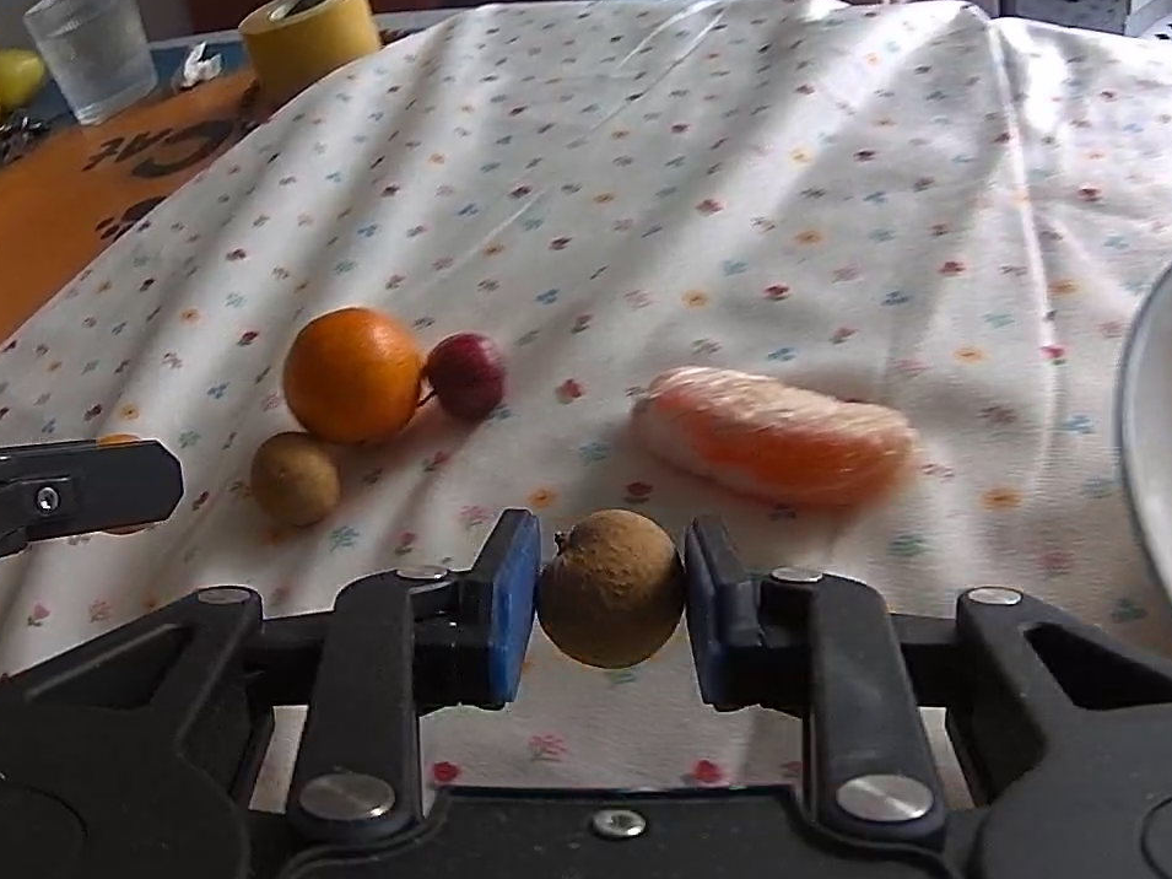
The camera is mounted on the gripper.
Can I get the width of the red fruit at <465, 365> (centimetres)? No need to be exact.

Maybe 2 cm.

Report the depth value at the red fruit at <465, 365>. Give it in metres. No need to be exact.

0.26 m, roughly.

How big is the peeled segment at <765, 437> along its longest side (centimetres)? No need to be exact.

I'd put the peeled segment at <765, 437> at 7 cm.

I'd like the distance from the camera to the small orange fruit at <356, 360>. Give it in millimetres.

Around 247 mm.

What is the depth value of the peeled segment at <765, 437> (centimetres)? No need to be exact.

Its depth is about 22 cm.

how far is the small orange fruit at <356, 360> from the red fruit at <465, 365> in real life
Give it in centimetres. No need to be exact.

My estimate is 3 cm.

